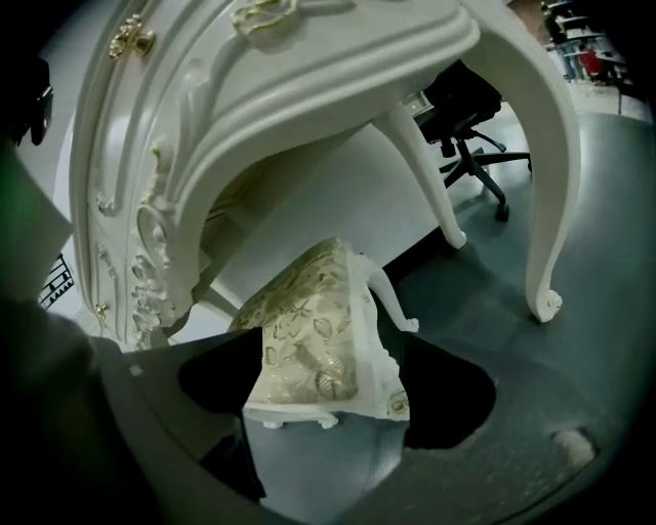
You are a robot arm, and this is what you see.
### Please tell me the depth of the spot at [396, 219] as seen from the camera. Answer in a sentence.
It's 50.4 cm away.

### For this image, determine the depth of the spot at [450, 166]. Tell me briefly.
65.3 cm from the camera.

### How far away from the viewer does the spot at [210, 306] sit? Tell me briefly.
Depth: 57.0 cm.

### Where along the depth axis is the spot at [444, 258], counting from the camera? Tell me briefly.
Maybe 52.6 cm.

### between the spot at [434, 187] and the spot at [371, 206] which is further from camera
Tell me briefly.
The spot at [371, 206], I'd say.

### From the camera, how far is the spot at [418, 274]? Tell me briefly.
Maybe 57.6 cm.

